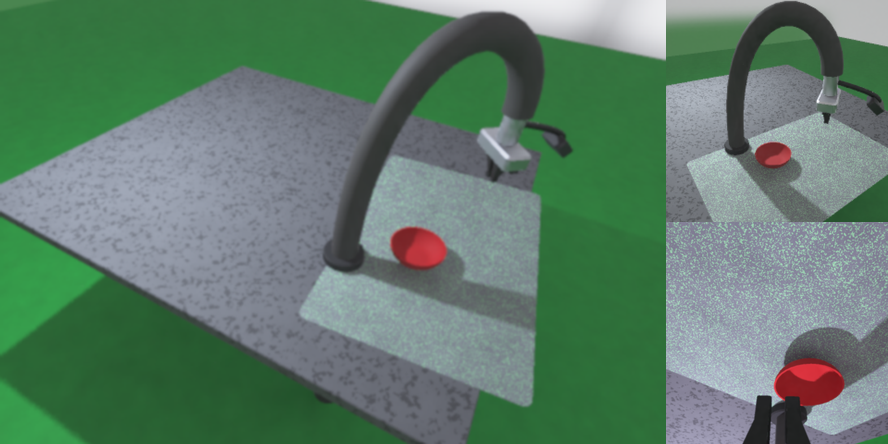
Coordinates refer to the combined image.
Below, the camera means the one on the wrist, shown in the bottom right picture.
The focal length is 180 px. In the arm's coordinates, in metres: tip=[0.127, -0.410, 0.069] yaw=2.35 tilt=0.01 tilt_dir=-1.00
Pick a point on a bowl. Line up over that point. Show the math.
Bowl: at (809, 382)
Going straight down, the gripper lands at: (783, 293)
Gap right in the image: about 0.058 m
Gap up in the image: about -0.183 m
Image right, in the arm's axes = (cos(yaw), sin(yaw)) = (cos(2.35), sin(2.35)) = (-0.703, 0.711)
Image up, in the arm's axes = (-sin(yaw), cos(yaw)) = (-0.711, -0.703)
Move = gap right * image right + gap up * image up = 0.058 * (-0.703, 0.711) + (-0.183) * (-0.711, -0.703) = (0.089, 0.170) m
Target = tip + move = (0.127, -0.410) + (0.089, 0.170) = (0.216, -0.240) m
Length of the move = sqrt(0.089^2 + 0.170^2) = 0.192 m
Lined up to begin with (within 0.02 m)? 0.192 >= 0.02, so no
